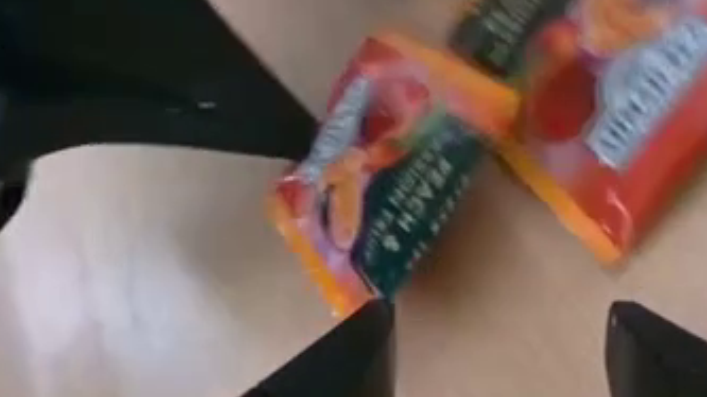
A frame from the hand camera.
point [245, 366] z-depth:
20 cm.
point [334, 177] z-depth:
19 cm.
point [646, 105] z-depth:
13 cm.
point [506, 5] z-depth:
17 cm.
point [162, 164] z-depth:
26 cm.
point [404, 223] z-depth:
16 cm.
